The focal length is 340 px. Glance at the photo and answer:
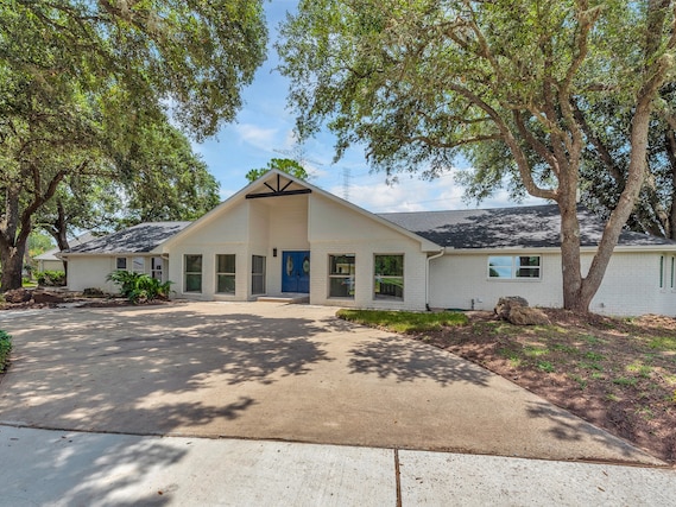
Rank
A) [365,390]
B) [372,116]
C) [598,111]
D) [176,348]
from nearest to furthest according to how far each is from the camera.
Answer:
[365,390]
[176,348]
[372,116]
[598,111]

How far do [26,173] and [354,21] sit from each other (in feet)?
49.6

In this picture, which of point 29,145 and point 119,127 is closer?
point 119,127

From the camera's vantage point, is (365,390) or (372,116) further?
(372,116)

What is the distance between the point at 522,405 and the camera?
13.8 ft

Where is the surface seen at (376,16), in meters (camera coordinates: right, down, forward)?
(0.78, -4.85, 7.01)

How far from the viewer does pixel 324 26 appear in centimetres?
849

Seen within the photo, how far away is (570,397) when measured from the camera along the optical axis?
4415 mm

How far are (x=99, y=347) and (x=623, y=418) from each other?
8.59m

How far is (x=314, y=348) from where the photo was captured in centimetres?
695

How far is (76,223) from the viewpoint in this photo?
26746 mm

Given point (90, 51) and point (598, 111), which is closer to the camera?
point (90, 51)

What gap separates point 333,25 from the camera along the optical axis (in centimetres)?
834

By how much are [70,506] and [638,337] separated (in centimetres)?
981

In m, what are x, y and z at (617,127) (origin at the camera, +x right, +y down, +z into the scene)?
(12.07, -5.45, 14.80)

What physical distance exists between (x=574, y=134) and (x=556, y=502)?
9112 millimetres

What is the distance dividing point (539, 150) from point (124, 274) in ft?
52.7

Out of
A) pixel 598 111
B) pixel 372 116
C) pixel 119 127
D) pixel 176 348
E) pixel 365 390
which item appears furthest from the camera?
pixel 598 111

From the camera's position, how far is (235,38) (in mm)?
7714

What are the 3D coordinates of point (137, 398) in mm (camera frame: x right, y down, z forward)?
(-2539, 1832, 4361)

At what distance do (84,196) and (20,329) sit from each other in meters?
15.2

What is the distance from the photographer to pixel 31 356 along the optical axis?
6.15 m

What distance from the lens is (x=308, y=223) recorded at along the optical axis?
14.0m
